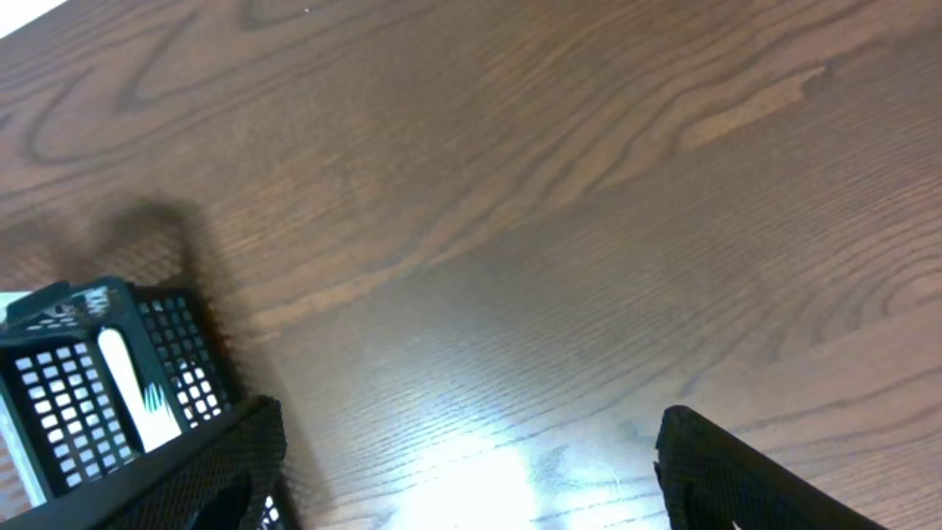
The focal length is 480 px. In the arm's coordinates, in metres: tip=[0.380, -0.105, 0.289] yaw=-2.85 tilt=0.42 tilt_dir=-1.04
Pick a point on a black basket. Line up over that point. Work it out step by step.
Black basket: pixel (69, 417)
Where the gripper would land: (506, 298)
Error right in the image ≈ -0.356 m
Error up in the image ≈ -0.098 m
Image right, in the arm's axes = (cos(yaw), sin(yaw)) = (cos(-2.85), sin(-2.85)) = (-0.958, -0.287)
Image up, in the arm's axes = (-sin(yaw), cos(yaw)) = (0.287, -0.958)
Move = error right · image right + error up · image up = -0.356 · (-0.958, -0.287) + (-0.098) · (0.287, -0.958) = (0.313, 0.196) m
Goal = tip + move = (0.380, -0.105) + (0.313, 0.196) = (0.693, 0.091) m
Distance to move = √(0.313² + 0.196²) = 0.369 m
Lined up before moving (within 0.02 m)? 0.369 ≥ 0.02, so no
